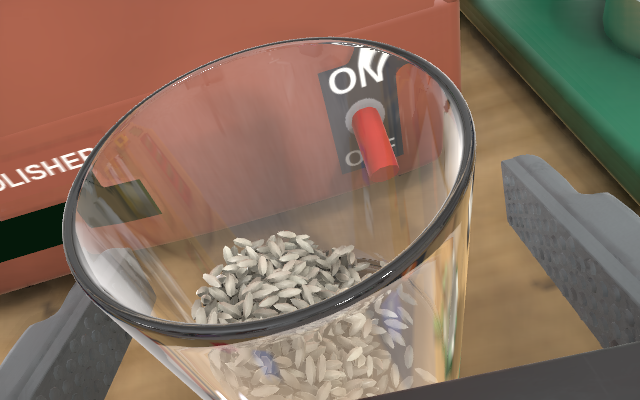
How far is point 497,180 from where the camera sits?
20.4 cm

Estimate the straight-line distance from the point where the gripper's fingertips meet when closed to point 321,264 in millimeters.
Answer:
15

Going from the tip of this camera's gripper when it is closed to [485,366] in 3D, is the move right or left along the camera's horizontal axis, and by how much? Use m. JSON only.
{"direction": "right", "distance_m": 0.051}

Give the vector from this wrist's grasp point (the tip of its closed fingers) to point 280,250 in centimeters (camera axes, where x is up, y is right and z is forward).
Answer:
(-0.5, -1.1, 0.9)

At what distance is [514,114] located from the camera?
8.98 inches

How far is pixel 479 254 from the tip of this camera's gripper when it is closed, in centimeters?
6.6

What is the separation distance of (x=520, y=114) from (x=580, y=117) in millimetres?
31

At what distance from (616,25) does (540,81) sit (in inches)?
1.41

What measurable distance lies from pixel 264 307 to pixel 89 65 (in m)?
0.08

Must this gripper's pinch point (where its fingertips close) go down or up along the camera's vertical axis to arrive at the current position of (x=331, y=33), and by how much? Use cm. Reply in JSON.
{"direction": "up", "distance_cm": 6.0}

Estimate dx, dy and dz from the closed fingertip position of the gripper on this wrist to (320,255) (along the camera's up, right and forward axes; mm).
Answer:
(-7, 2, 17)

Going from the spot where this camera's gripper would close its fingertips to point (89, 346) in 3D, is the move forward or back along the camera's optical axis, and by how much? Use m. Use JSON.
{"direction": "back", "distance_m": 0.027}

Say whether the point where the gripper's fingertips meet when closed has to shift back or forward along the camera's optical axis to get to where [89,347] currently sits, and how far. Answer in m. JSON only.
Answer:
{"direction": "back", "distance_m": 0.027}

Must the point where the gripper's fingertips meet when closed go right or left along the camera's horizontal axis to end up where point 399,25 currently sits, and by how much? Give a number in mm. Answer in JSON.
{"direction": "right", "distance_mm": 26}

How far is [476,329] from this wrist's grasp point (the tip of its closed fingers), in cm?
6.0

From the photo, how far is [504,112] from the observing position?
23.0 cm

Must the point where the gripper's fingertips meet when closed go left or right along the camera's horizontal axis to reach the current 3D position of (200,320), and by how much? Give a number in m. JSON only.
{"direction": "left", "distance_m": 0.029}

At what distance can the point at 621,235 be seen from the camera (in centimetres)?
10.0

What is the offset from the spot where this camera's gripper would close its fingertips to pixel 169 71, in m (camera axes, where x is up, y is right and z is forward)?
(0.049, -0.043, 0.001)

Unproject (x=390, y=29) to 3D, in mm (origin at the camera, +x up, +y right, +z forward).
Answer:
(52, 21, 158)
